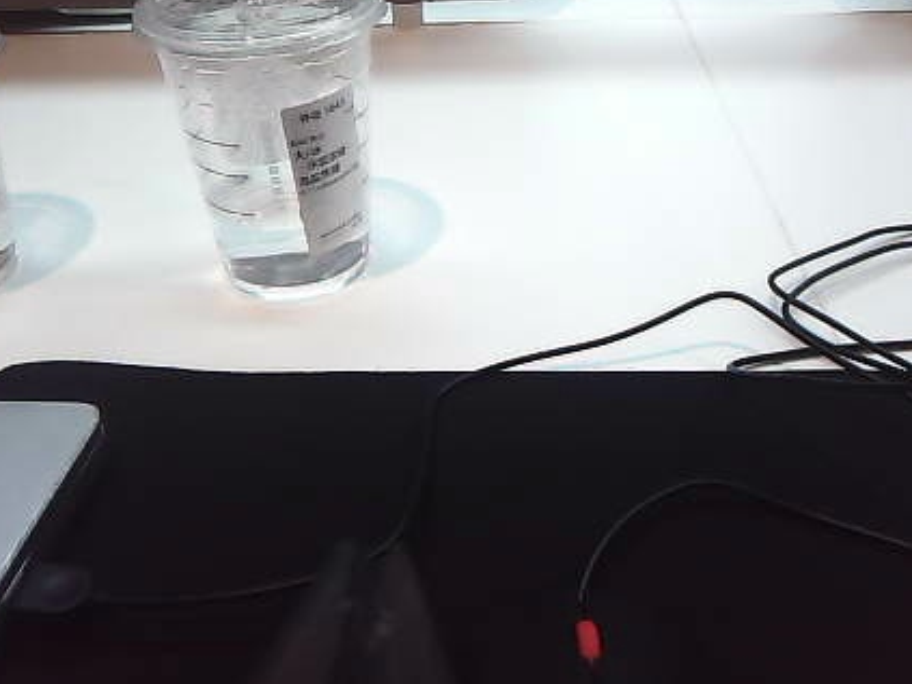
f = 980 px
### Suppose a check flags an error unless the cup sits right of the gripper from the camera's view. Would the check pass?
no

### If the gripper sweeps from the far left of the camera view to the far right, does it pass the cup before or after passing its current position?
before

